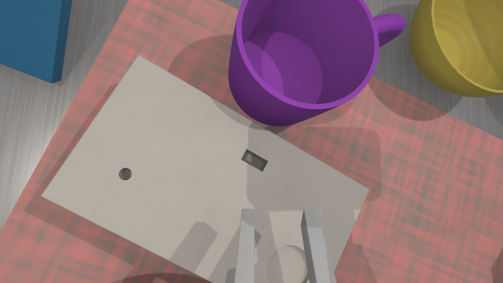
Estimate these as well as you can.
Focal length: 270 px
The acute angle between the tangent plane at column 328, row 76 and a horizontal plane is 87 deg.
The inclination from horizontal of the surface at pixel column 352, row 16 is 89 deg.
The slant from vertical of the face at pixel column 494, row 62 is 35 deg.
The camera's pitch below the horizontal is 77 deg.
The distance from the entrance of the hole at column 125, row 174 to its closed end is 1 centimeter.
